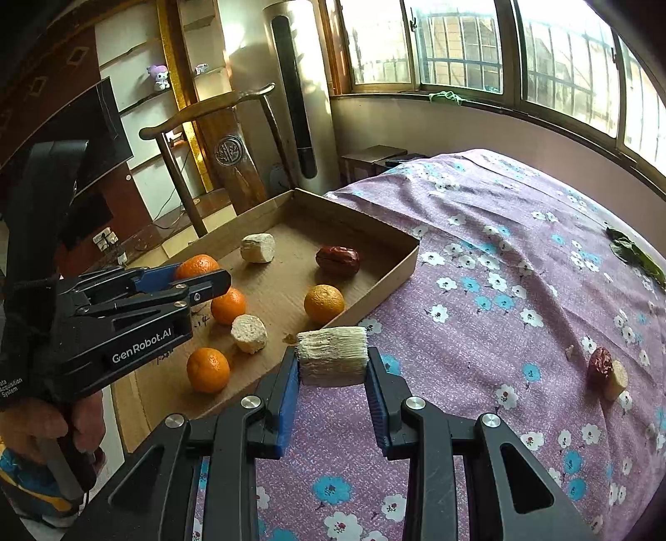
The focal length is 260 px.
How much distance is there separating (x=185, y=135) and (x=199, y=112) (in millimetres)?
1281

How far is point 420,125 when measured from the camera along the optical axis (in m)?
1.25

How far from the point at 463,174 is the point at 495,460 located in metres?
0.53

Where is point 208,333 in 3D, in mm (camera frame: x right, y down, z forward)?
(-116, 45, 224)

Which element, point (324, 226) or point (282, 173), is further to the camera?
point (282, 173)

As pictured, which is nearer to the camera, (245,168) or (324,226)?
(324,226)

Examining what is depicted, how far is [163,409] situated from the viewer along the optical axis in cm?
17.0

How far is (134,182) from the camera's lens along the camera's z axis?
1.37 m

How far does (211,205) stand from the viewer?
1581mm

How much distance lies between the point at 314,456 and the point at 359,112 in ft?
6.52

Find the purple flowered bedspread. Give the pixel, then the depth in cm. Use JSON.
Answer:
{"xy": [500, 271], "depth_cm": 24.3}

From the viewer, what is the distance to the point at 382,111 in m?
1.40

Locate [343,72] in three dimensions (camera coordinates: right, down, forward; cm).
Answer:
(11.3, -167.7, 147.2)

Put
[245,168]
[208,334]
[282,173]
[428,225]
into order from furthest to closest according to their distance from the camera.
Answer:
[282,173] → [245,168] → [428,225] → [208,334]

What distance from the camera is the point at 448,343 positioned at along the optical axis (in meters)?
0.20

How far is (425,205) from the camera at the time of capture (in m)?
0.35

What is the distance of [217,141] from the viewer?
2.099 feet

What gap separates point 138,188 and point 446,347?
213.4cm
